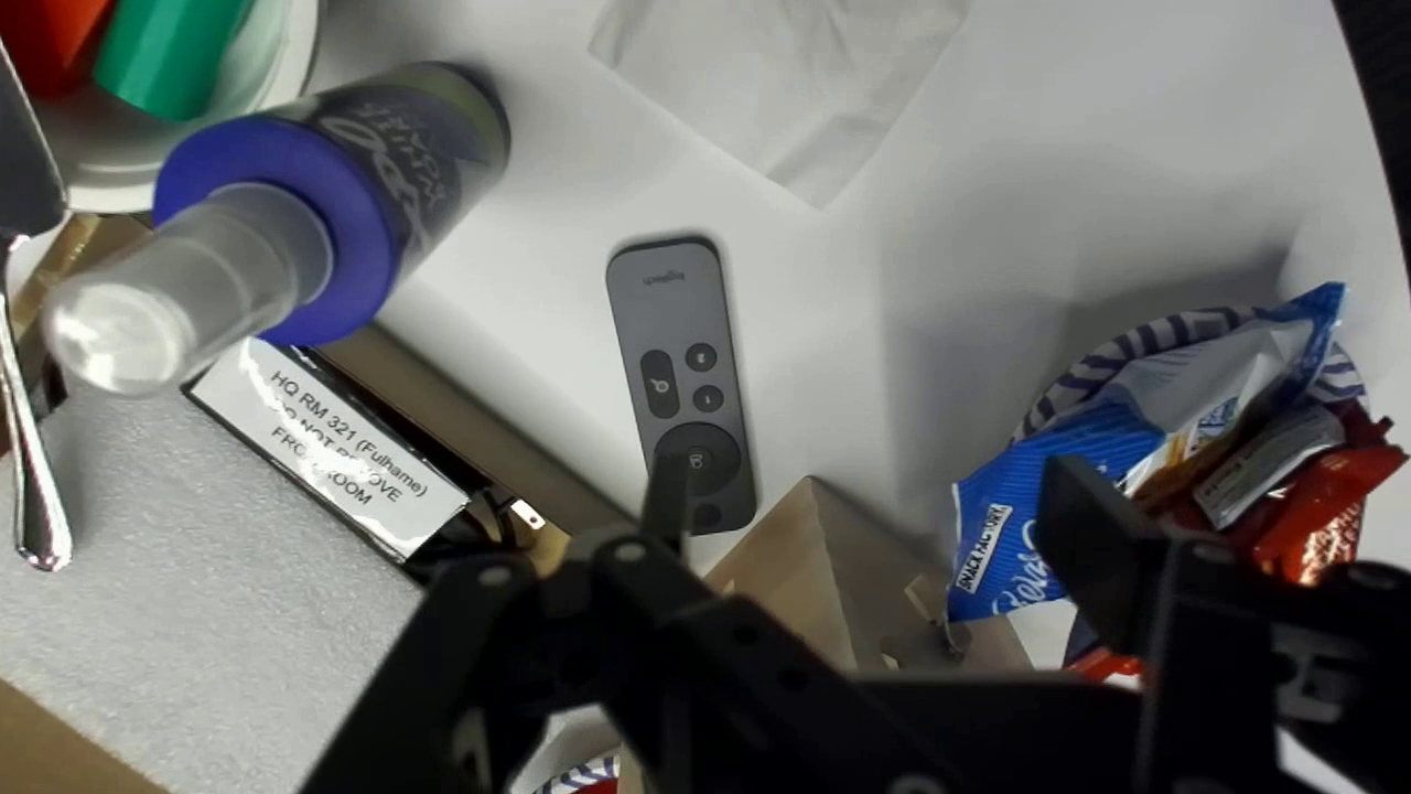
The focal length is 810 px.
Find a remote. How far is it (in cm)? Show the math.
Position in the image: (679, 321)
Endpoints: (630, 395), (737, 379)
Size in pixels = sqrt((737 - 630)**2 + (395 - 379)**2) = 108 px
Physical size ~ 4.6 cm
Depth = focal length * physical size / size in pixels = 810 * 4.6 / 108 = 34.5 cm
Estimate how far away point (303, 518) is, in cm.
32.2
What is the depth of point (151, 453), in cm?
30.3
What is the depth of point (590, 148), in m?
0.301
